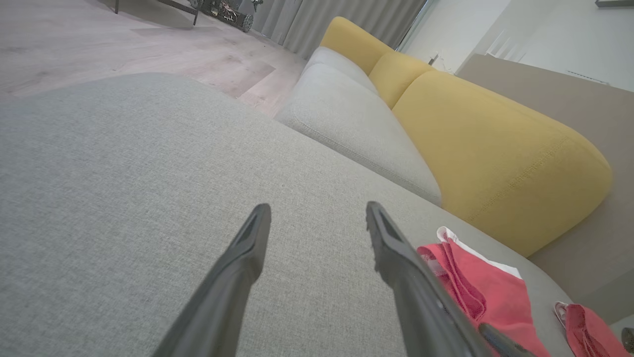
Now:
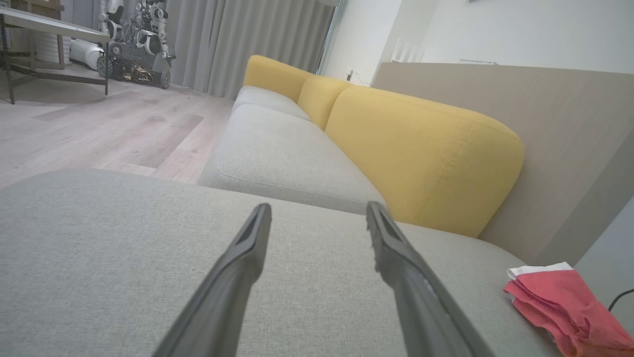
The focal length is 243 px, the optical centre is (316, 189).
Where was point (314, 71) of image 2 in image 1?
[394, 47]
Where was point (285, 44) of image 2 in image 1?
[372, 12]
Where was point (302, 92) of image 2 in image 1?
[377, 66]
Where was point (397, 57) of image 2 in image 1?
[493, 52]
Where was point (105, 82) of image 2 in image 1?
[195, 12]
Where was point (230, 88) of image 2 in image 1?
[305, 46]
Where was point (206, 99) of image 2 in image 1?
[280, 52]
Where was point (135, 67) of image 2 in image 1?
[224, 4]
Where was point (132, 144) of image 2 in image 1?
[210, 77]
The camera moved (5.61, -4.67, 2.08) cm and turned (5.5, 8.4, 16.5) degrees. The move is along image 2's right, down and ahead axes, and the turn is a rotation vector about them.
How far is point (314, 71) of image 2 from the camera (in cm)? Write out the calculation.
Match in image 1: (394, 47)
Lens distortion: small
Corrected for the turn = (394, 47) rotated by (-5.5, -8.4, -16.5) degrees = (317, 69)
Disparity in x = 317 - 314 = 3 px, too small to triangulate
Estimated depth ≈ 359.5 cm
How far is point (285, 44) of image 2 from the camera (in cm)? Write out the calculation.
Match in image 1: (372, 12)
Lens distortion: small
Corrected for the turn = (372, 12) rotated by (-5.5, -8.4, -16.5) degrees = (288, 43)
Disparity in x = 288 - 285 = 3 px, too small to triangulate
Estimated depth ≈ 336.0 cm
